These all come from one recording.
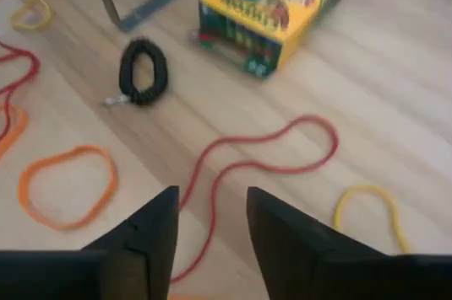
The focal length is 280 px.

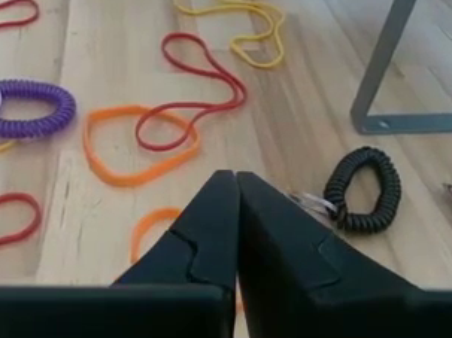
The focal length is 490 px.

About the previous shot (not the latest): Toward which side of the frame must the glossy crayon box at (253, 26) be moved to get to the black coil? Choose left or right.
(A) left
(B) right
(A) left
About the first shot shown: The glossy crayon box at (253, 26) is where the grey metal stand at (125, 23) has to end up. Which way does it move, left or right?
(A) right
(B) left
(A) right
